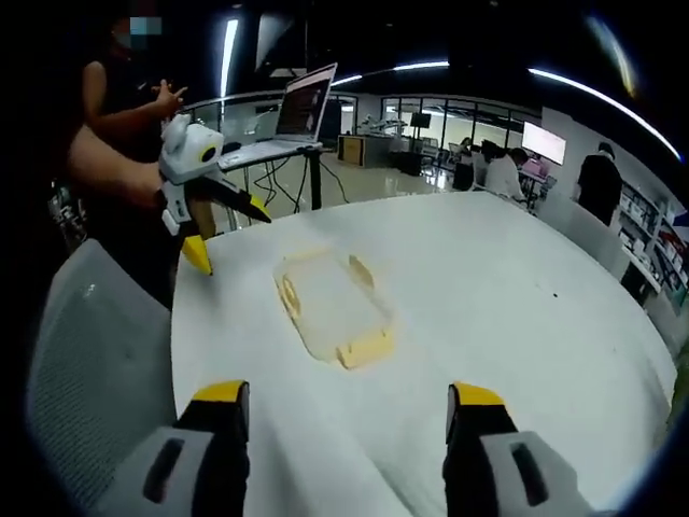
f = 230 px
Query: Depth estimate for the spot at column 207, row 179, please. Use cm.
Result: around 25.2 cm
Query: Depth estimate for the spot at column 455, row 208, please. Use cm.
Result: around 61.7 cm
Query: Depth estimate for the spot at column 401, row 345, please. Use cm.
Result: around 23.5 cm
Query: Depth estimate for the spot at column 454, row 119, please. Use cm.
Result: around 413.6 cm
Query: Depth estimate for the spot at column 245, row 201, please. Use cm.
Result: around 29.0 cm
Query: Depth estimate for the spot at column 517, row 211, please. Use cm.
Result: around 72.7 cm
